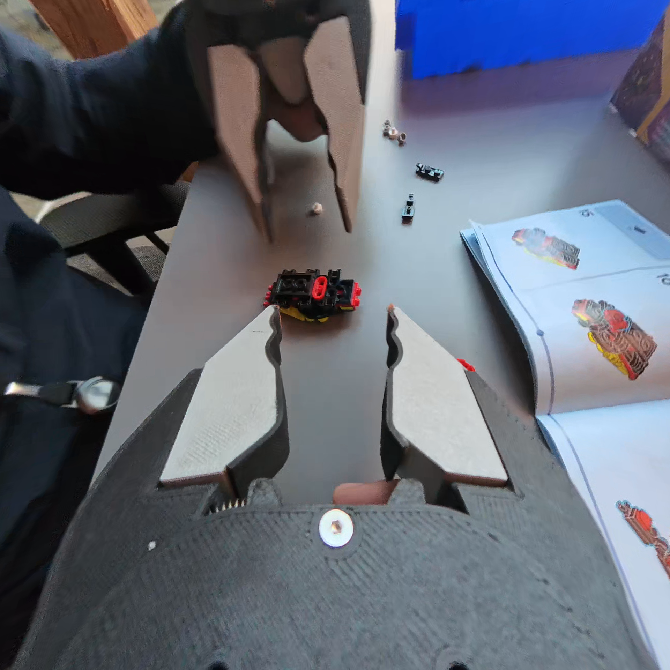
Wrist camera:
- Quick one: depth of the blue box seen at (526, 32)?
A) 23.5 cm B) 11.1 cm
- A
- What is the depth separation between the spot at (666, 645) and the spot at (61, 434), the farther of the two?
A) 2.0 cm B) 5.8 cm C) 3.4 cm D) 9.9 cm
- D
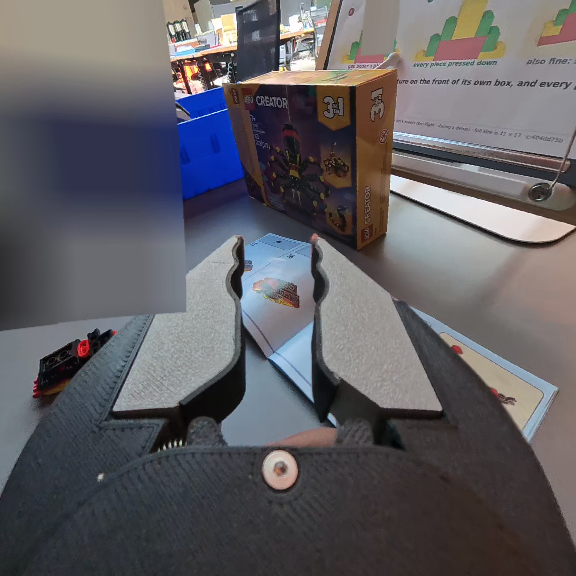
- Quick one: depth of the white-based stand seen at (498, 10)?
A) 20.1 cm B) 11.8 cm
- A
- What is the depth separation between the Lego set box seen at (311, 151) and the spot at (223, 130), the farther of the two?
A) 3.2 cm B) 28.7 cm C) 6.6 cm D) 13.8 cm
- D
